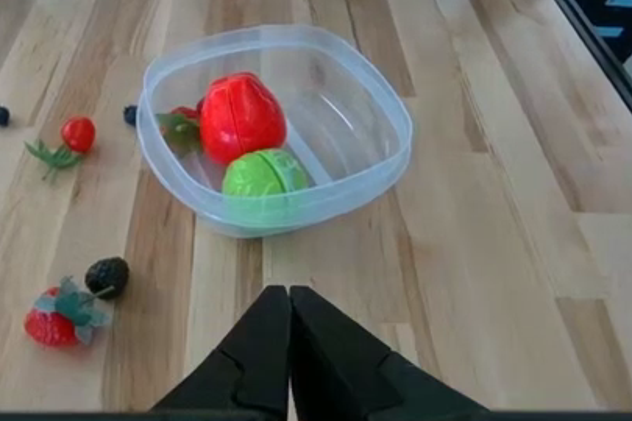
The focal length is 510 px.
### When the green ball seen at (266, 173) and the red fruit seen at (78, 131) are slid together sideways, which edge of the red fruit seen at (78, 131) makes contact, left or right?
Right.

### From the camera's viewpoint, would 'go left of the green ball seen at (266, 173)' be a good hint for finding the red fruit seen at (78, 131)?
Yes.

